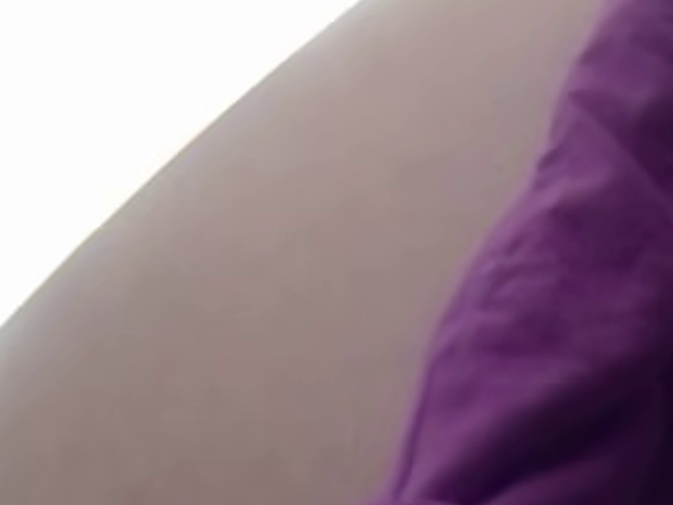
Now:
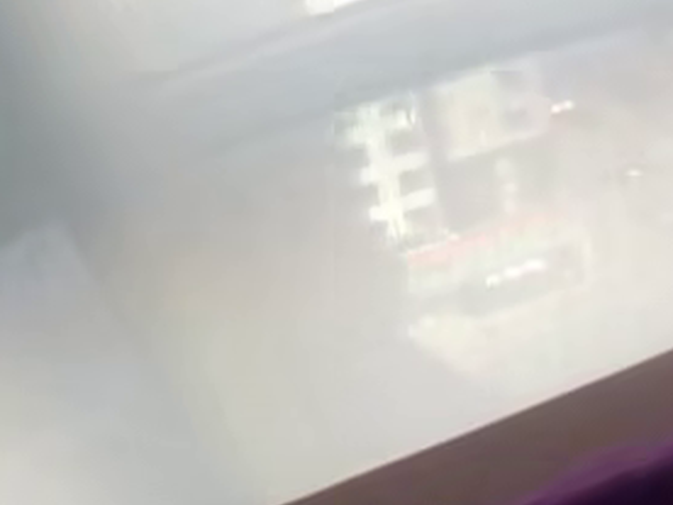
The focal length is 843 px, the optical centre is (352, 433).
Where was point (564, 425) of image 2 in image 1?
[339, 43]
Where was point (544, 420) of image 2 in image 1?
[319, 48]
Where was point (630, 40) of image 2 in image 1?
out of view
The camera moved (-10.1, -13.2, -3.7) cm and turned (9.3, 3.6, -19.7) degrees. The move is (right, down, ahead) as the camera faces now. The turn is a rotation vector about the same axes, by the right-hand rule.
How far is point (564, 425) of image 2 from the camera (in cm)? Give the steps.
Same point in image 1: (339, 43)
Lens distortion: too large to triangulate
Depth by eye ≈ 49.1 cm
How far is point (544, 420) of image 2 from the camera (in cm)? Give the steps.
Same point in image 1: (319, 48)
Lens distortion: too large to triangulate
Depth by eye ≈ 49.7 cm
